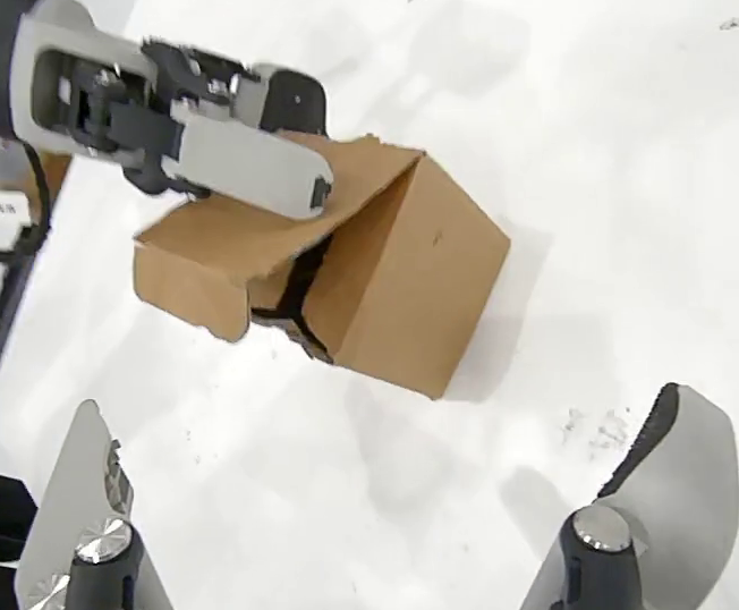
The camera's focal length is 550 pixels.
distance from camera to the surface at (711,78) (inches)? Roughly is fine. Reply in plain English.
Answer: In camera coordinates, the surface at (711,78) has a depth of 9 in.
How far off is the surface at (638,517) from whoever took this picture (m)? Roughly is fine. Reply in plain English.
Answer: The surface at (638,517) lies at roughly 0.08 m from the camera.
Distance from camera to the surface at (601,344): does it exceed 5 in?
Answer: yes
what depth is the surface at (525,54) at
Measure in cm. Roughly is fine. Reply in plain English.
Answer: From where the picture was taken, the surface at (525,54) is about 28 cm away.
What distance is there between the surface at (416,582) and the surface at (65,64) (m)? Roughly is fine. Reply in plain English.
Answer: Going straight from the surface at (416,582) to the surface at (65,64) covers 0.25 m.
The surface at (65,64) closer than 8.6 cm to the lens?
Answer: no
